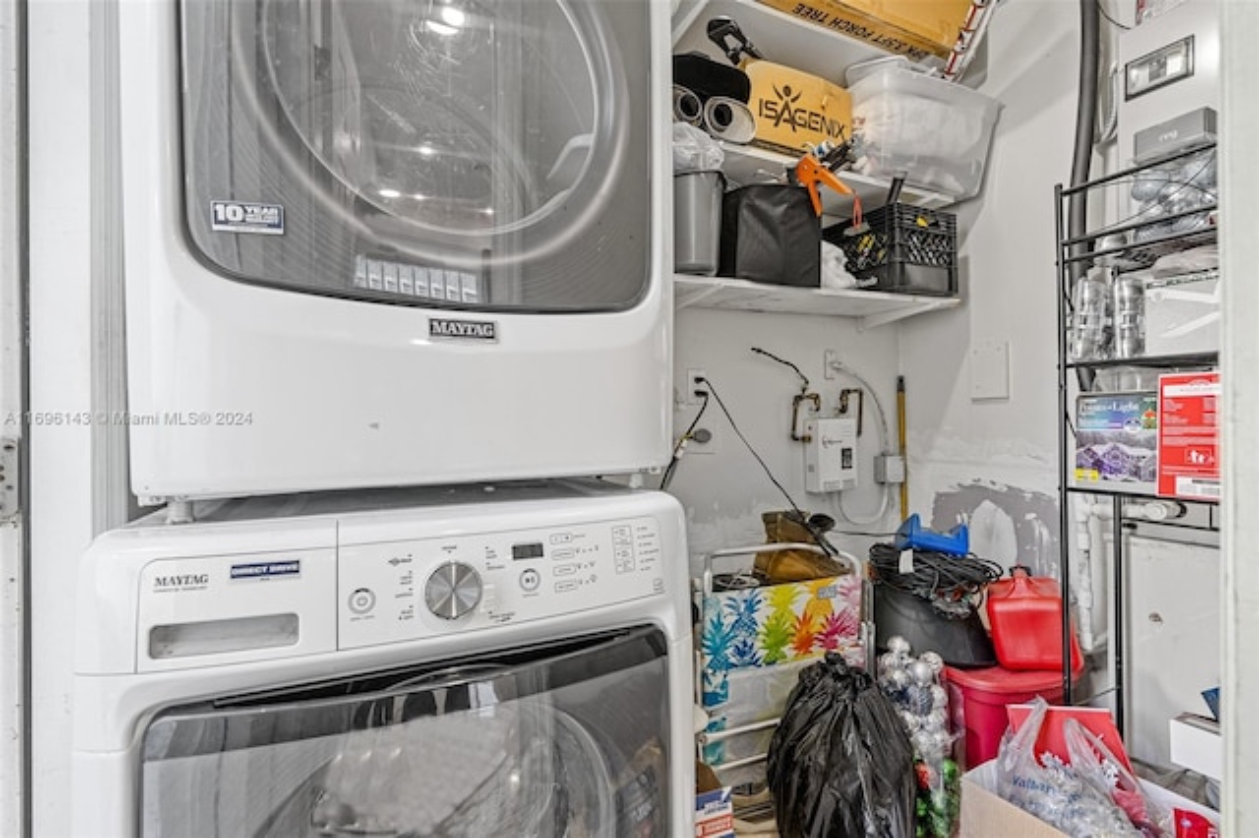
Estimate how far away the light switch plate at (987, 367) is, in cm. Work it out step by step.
Opposite edges: (989, 340), (989, 402)
Actual size across the line of sight ≈ 20.9 cm
Size in pixels = 402 - 340 = 62 px
Focal length ≈ 610 px
Depth = focal length × actual size / size in pixels = 610 × 20.9 / 62 = 205.6 cm
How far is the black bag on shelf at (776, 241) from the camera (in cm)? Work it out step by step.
Opposite edges: (769, 183), (769, 284)
Actual size across the line of sight ≈ 28.0 cm
Size in pixels = 284 - 183 = 101 px
Depth = focal length × actual size / size in pixels = 610 × 28.0 / 101 = 169.1 cm
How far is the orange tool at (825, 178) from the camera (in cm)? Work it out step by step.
Opposite edges: (794, 167), (860, 226)
Actual size across the line of sight ≈ 25.1 cm
Size in pixels = √((860 - 794)² + (226 - 167)²) = 89 px
Depth = focal length × actual size / size in pixels = 610 × 25.1 / 89 = 172.0 cm
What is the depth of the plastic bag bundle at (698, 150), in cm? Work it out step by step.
Opposite edges: (671, 147), (723, 147)
Actual size across the line of sight ≈ 13.0 cm
Size in pixels = 723 - 671 = 52 px
Depth = focal length × actual size / size in pixels = 610 × 13.0 / 52 = 152.5 cm
